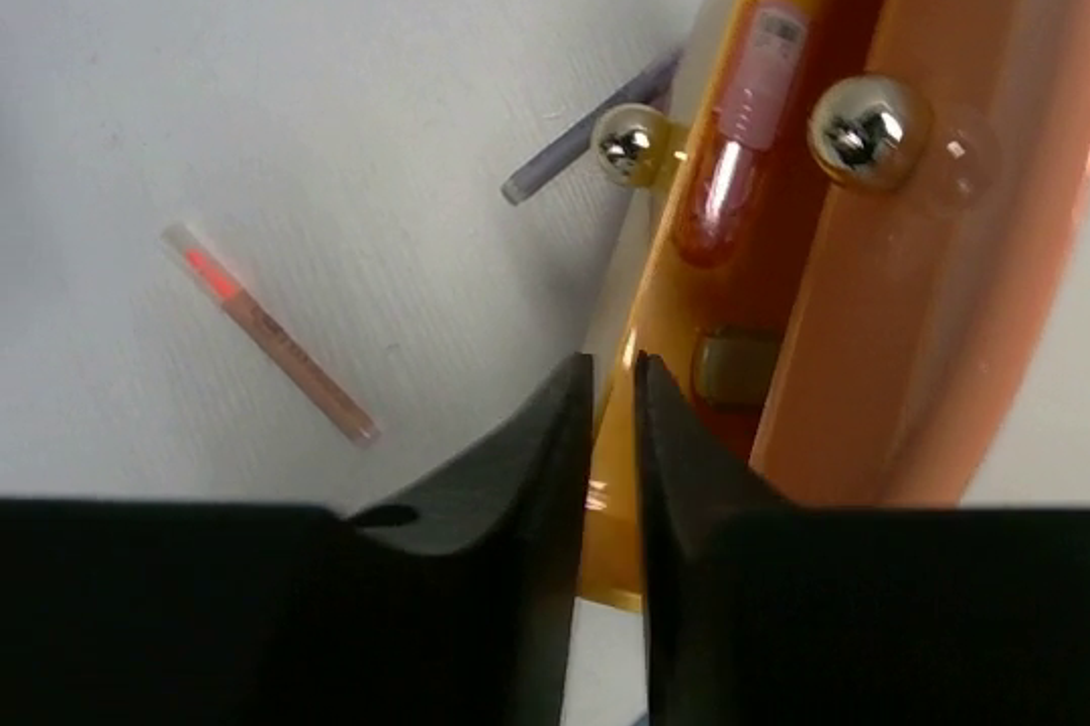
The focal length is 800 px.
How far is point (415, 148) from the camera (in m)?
0.344
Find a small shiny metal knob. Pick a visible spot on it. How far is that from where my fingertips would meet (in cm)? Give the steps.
Where the fingertips would meet: pixel (614, 373), depth ≈ 14.9 cm
Small shiny metal knob: pixel (870, 126), depth ≈ 14.5 cm
Forward = object depth − fingertip depth = 14.5 − 14.9 = -0.4 cm
Right of the fingertips ≈ 4.7 cm
Down from the fingertips ≈ -4.6 cm
Distance = √(forward² + right² + down²) = √((-0.4)² + 4.7² + (-4.6)²) = 6.6 cm
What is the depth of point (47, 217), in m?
0.320
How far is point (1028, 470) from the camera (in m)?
0.114
